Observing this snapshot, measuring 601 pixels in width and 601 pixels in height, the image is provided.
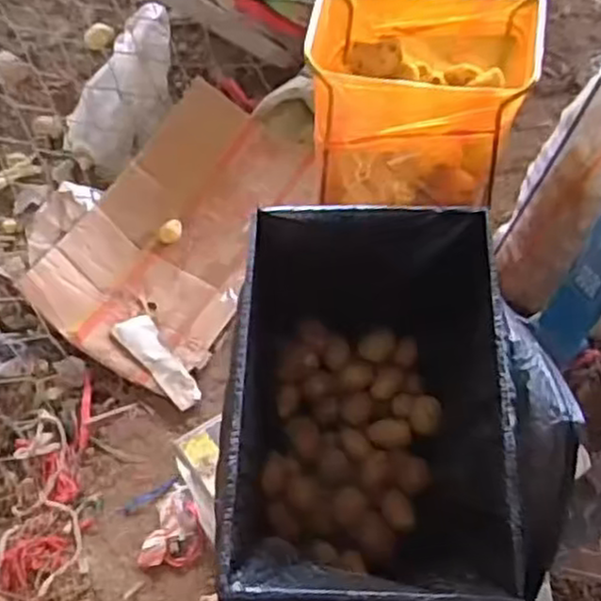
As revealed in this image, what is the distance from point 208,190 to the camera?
1691 millimetres

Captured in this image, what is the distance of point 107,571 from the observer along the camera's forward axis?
1238 millimetres

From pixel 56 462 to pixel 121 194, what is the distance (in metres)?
0.651

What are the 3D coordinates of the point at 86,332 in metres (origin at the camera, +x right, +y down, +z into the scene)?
(-0.449, 0.069, 1.499)

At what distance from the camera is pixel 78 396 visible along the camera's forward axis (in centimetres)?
146.8

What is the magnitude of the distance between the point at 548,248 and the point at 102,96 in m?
1.147

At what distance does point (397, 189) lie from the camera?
1.081 metres

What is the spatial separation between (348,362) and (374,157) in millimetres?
305

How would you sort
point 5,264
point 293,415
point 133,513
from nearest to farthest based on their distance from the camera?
point 293,415 < point 133,513 < point 5,264

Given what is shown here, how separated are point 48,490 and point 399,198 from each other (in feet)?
2.781

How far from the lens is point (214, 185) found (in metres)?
1.687

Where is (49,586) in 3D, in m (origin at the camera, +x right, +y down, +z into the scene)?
(-0.446, 0.507, 1.219)

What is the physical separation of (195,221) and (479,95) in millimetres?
881

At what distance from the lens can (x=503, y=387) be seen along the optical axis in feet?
2.113

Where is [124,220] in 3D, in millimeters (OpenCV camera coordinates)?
(-410, -180, 1698)

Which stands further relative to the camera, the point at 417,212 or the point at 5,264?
the point at 5,264

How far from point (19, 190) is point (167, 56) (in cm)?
49.3

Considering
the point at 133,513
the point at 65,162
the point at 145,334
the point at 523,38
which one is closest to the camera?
the point at 523,38

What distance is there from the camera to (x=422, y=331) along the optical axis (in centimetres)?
90.5

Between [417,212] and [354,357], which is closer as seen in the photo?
[417,212]

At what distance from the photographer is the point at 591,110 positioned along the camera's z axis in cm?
111.6

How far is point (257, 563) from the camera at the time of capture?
1.957 ft

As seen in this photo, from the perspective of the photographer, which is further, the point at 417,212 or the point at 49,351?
the point at 49,351
